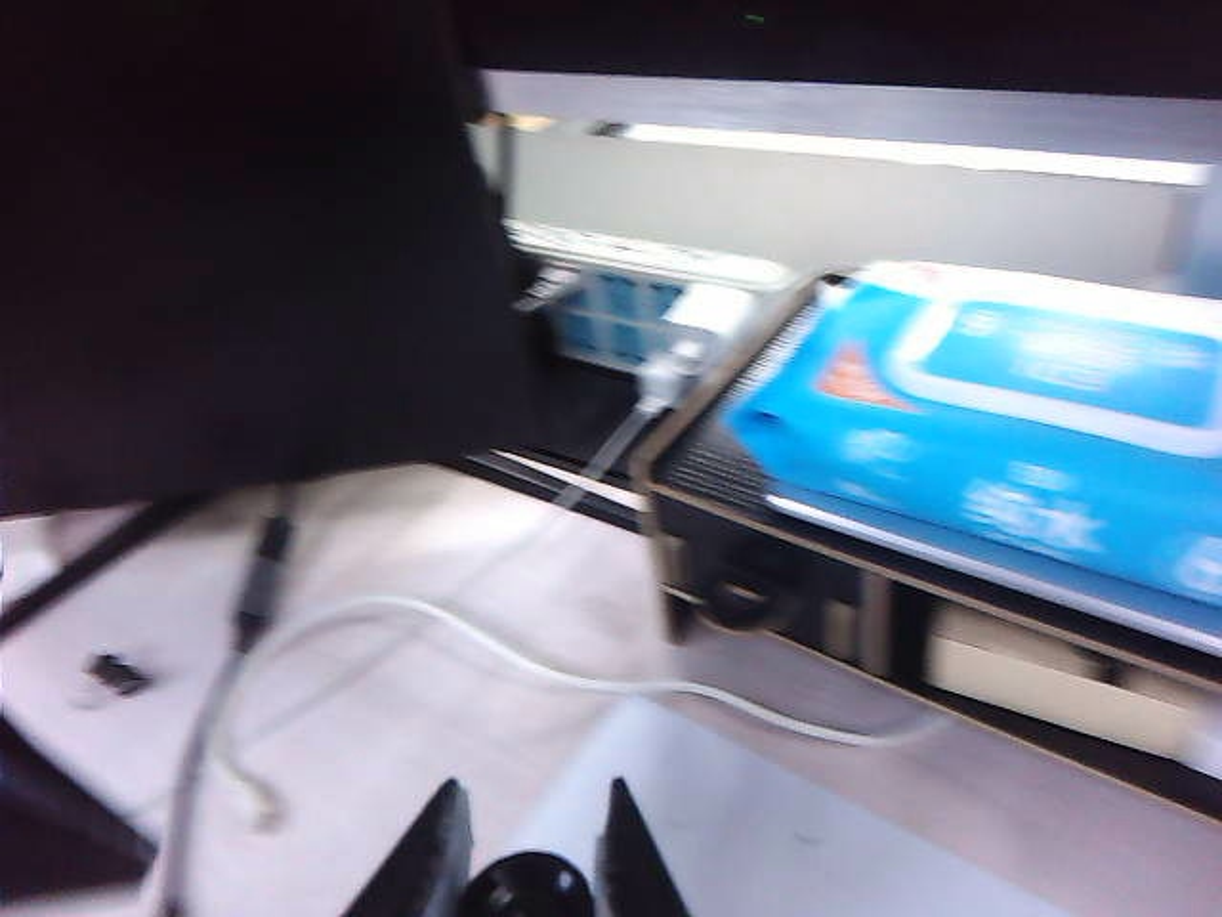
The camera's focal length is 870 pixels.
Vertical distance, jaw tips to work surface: 10.4 inches
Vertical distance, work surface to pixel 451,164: 8.6 inches
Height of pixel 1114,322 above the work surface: 6.5 inches
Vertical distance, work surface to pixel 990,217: 5.6 inches
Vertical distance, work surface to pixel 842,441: 6.0 inches
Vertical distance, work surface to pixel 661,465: 4.4 inches
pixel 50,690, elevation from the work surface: 0.0 inches
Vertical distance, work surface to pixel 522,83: 10.0 inches
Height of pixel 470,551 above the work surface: 0.0 inches
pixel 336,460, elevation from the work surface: 2.2 inches
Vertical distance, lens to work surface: 13.8 inches
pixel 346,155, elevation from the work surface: 9.1 inches
